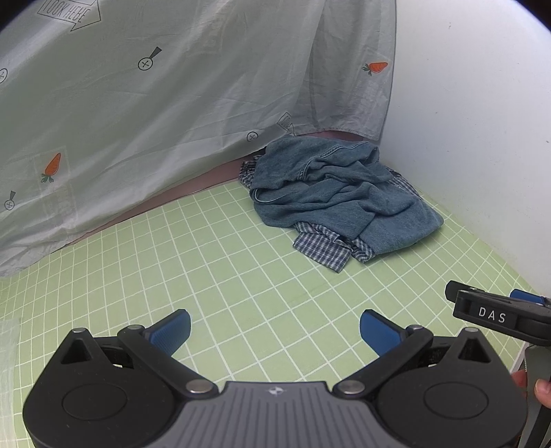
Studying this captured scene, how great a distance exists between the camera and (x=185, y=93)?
0.42 m

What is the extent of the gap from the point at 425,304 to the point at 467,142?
37.1 cm

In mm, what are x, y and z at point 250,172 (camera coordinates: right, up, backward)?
(-59, 197, -590)

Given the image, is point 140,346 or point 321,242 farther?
point 321,242

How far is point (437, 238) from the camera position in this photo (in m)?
0.47

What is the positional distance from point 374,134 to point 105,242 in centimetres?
70.9

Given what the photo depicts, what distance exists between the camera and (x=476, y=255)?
0.43m

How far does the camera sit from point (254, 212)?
0.51m

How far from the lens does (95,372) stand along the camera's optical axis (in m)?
0.06

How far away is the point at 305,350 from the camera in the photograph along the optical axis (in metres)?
0.32

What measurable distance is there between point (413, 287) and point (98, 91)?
65.2cm

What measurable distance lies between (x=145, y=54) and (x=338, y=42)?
0.44 metres

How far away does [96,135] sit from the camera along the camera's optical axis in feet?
1.22

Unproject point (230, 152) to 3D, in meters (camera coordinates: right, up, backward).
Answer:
(-0.101, 0.230, -0.545)

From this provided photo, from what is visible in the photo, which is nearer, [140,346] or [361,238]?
[140,346]

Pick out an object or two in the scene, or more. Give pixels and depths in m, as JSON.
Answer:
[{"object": "curtain", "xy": [155, 103], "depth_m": 0.400}]

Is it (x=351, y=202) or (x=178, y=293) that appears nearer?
(x=178, y=293)

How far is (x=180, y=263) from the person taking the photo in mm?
420
